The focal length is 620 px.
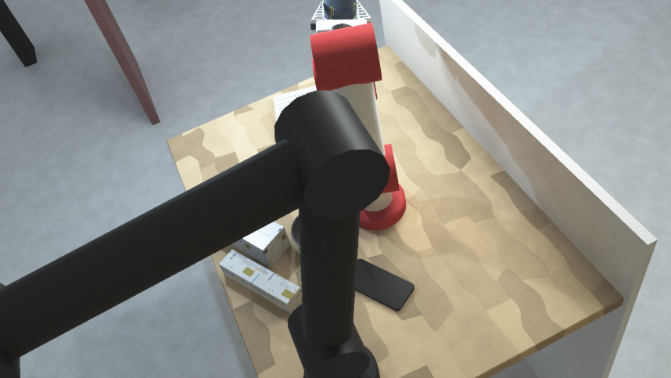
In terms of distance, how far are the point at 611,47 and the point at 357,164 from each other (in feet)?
7.835

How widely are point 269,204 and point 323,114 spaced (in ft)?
0.392

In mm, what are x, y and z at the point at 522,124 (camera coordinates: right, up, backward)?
(374, 130, -1239)

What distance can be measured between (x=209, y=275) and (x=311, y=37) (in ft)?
4.587

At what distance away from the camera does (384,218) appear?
1338mm

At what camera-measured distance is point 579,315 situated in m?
1.155

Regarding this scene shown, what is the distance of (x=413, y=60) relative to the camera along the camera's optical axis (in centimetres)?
164.7

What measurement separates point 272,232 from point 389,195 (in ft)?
0.870

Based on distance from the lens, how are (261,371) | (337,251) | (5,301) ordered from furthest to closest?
1. (261,371)
2. (337,251)
3. (5,301)

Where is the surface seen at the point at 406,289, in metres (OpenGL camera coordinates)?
(0.142, -0.201, -1.246)

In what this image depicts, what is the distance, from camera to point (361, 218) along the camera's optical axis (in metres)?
1.348

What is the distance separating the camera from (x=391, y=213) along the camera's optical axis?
134.3 cm

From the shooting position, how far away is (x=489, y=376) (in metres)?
1.133

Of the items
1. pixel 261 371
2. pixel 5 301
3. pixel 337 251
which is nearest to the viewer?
pixel 5 301

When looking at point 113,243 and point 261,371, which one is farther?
point 261,371

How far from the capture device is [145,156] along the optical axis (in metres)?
2.757

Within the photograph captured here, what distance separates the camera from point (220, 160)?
1.595 meters

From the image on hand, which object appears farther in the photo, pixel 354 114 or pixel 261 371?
pixel 261 371

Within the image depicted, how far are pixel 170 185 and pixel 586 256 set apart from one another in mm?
1834

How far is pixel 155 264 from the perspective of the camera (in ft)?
2.281

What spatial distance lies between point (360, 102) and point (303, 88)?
0.626 meters

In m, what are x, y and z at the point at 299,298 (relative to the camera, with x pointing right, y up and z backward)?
(-0.074, -0.223, -1.267)

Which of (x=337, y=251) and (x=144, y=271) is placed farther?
(x=337, y=251)
